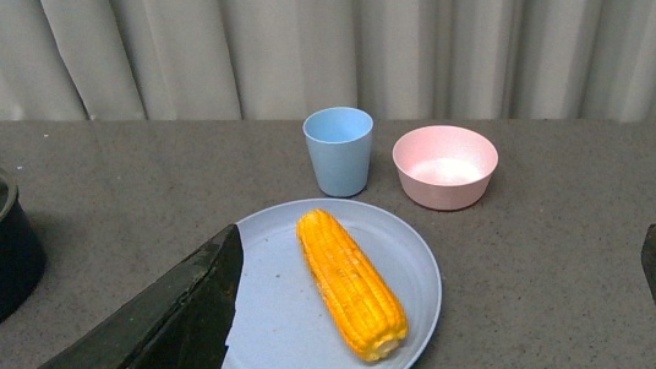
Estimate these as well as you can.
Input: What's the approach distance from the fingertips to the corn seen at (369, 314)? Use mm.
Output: 170 mm.
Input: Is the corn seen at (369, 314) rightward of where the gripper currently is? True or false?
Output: False.
